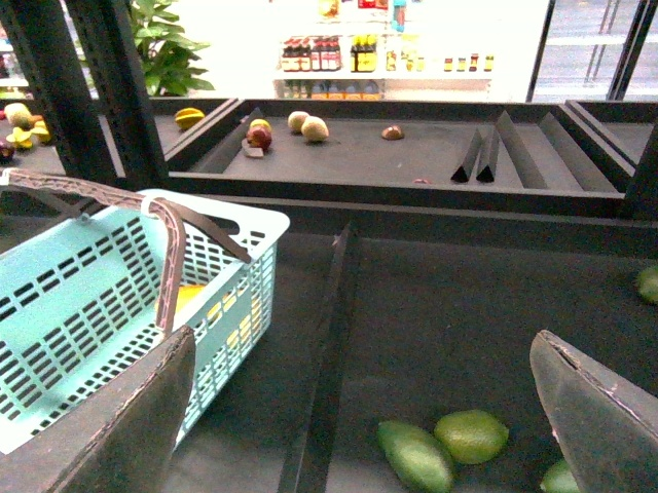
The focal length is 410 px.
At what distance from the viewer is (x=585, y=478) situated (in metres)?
0.08

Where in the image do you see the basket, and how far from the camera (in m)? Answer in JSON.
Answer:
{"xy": [62, 299], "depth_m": 0.544}

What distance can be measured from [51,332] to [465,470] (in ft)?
1.80

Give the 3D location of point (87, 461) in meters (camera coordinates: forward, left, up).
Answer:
(0.062, 0.037, -0.032)

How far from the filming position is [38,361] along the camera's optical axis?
52.7cm

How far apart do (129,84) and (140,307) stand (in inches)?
18.96

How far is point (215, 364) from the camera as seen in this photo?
507 millimetres

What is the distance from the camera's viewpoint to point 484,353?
2.006 feet

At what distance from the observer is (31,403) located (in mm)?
527

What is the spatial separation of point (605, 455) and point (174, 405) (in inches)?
3.39

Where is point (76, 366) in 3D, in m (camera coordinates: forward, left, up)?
(0.562, 0.350, -0.160)

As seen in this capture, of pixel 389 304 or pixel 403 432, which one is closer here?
pixel 403 432

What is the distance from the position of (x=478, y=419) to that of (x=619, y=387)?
444 mm

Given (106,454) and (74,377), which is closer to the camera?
(106,454)

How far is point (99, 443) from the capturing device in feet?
0.21

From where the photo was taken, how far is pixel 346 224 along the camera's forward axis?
0.83 m

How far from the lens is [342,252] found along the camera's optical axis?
29.07 inches

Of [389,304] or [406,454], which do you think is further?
[389,304]
